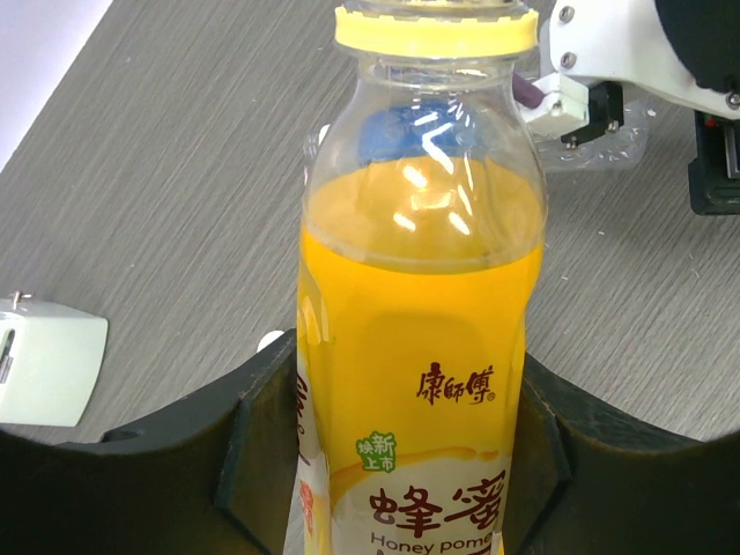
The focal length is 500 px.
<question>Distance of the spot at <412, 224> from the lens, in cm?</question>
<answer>It's 7.3 cm away.</answer>
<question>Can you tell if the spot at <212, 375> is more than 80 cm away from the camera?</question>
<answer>No</answer>
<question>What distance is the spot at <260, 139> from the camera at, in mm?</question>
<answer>Somewhere near 412 mm.</answer>
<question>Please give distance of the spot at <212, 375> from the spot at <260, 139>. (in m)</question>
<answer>About 0.191 m apart.</answer>
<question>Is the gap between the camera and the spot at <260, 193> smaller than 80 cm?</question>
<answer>Yes</answer>
